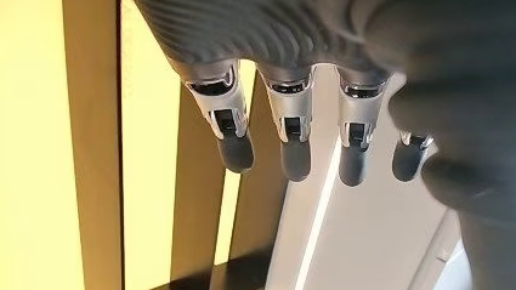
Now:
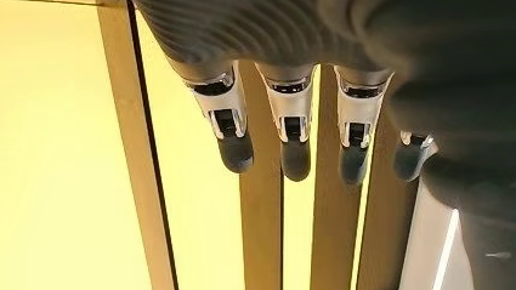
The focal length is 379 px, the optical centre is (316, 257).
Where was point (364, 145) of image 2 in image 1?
on the gripper
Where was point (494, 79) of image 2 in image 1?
on the gripper
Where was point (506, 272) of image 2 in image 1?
on the gripper
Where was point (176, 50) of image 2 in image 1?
on the gripper
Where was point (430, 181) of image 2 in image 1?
on the gripper
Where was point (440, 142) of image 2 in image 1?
on the gripper
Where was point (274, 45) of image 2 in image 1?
on the gripper
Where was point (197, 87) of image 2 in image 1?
on the gripper
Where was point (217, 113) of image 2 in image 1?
on the gripper
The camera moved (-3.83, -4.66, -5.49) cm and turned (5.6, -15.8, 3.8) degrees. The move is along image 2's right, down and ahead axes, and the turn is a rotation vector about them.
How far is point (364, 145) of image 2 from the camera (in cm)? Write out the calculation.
Same point in image 1: it moves with the camera, so can't triangulate
Estimated depth: about 17.2 cm
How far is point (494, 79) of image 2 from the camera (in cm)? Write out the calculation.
Same point in image 1: it moves with the camera, so can't triangulate
Estimated depth: about 5.2 cm
